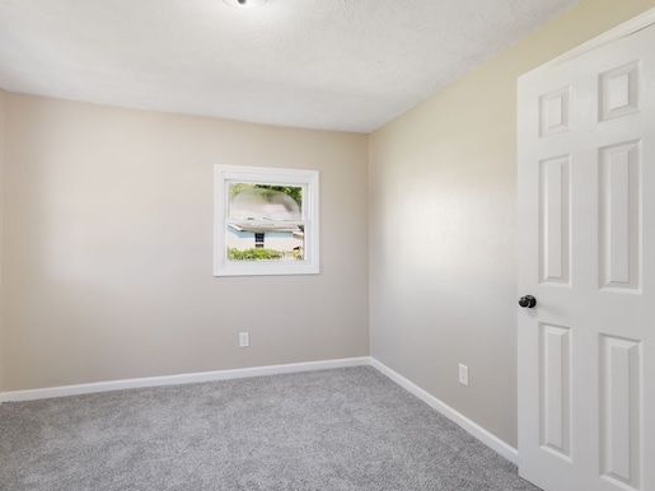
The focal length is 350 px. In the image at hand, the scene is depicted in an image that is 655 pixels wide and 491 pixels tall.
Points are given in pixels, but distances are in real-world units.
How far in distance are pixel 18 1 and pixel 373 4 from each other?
1.71m

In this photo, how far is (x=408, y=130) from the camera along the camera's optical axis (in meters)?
3.09

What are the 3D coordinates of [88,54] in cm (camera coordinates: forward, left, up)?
(208, 146, 117)

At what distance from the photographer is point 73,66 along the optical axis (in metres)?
2.22

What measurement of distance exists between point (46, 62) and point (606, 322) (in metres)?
3.41

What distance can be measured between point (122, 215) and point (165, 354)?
49.5 inches

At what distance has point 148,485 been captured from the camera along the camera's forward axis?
1.72m

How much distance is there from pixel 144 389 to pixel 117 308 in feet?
2.38

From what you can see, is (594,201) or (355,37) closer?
(594,201)

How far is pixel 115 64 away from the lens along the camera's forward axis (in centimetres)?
220

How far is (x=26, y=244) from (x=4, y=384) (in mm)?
1101

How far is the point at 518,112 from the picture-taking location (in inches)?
79.9

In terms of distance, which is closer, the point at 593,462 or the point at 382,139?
the point at 593,462

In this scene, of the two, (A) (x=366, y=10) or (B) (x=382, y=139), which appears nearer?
(A) (x=366, y=10)

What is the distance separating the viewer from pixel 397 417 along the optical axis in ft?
8.36

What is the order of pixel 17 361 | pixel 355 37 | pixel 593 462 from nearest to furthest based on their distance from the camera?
pixel 593 462, pixel 355 37, pixel 17 361

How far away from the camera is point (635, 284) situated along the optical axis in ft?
5.04

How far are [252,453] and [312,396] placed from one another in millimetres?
883

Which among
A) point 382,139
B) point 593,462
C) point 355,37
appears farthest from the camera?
point 382,139

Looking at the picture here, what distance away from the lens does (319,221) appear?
3560 mm

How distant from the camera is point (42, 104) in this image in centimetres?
266

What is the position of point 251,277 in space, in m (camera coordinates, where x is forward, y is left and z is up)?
(3.31, 0.74, -0.31)

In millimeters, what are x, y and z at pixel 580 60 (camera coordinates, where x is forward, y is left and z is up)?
(1732, -1162, 853)
